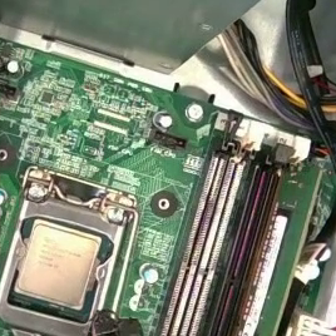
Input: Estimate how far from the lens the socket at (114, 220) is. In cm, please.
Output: about 22.2 cm
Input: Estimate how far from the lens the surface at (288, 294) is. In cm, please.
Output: about 22.0 cm
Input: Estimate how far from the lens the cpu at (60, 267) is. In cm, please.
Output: about 21.2 cm
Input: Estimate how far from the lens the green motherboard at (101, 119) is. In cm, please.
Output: about 22.3 cm
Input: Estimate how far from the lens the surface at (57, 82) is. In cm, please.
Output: about 21.8 cm
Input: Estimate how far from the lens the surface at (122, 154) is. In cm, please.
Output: about 22.5 cm
